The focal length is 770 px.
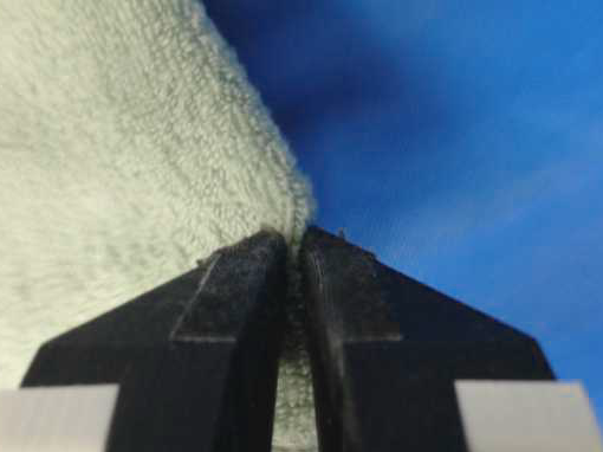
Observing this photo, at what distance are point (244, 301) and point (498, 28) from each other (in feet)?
0.487

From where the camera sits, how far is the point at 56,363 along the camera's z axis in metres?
0.083

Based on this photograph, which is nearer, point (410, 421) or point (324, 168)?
point (410, 421)

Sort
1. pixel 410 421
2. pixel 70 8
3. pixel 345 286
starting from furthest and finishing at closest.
pixel 70 8 → pixel 345 286 → pixel 410 421

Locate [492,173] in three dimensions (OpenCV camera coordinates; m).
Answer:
(0.058, -0.016, 0.234)

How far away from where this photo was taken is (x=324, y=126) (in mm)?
231

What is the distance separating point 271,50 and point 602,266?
4.78 inches

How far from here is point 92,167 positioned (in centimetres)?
20.5

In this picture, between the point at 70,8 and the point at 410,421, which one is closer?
the point at 410,421

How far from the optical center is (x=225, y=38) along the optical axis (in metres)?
0.226

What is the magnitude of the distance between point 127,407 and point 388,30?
0.170 metres

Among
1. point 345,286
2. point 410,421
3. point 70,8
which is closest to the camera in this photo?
point 410,421

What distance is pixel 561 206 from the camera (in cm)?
23.5

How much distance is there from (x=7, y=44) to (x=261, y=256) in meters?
0.105

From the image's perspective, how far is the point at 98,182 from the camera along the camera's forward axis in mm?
206

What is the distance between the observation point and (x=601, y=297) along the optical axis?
241mm

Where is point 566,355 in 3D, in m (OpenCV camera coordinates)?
(0.085, 0.041, 0.245)

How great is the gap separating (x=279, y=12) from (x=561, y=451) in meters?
0.172

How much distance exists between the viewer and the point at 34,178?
0.211 meters

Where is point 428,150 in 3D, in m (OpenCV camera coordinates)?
(0.038, -0.023, 0.232)

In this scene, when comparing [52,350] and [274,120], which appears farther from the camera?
[274,120]

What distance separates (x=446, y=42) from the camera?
0.225 meters

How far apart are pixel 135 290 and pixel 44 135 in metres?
0.049
